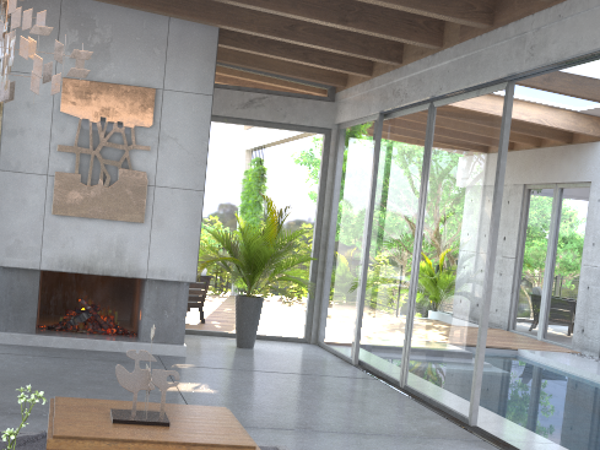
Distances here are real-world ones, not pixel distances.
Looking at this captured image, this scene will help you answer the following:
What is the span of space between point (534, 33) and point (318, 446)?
3.30 m

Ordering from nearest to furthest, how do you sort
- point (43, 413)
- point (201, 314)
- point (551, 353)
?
point (43, 413) < point (201, 314) < point (551, 353)

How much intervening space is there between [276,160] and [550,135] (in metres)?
5.36

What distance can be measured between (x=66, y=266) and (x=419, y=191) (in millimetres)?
3569

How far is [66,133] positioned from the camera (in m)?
10.8

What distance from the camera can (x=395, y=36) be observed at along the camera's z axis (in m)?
9.66

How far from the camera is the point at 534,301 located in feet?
57.6

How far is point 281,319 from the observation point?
13525 mm

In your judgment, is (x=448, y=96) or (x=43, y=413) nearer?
(x=43, y=413)

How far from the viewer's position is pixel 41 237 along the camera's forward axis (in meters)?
10.8

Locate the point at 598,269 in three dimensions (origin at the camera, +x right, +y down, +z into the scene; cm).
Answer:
(421, 63, 1545)

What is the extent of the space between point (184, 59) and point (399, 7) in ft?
10.4

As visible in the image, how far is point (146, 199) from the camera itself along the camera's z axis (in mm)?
11014

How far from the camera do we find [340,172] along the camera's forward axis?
1324 centimetres

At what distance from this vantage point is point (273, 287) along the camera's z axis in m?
12.2

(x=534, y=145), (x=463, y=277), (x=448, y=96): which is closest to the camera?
(x=463, y=277)

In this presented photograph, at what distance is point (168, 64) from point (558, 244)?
8162 mm

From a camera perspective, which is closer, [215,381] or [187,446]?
[187,446]

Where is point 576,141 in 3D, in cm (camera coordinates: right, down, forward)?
(421, -126, 1681)

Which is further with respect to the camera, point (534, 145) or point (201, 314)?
point (534, 145)

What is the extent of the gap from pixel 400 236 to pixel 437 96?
1.61m

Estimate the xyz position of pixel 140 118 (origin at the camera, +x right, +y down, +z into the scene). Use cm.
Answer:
(-159, -106, 1094)

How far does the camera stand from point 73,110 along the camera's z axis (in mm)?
10808
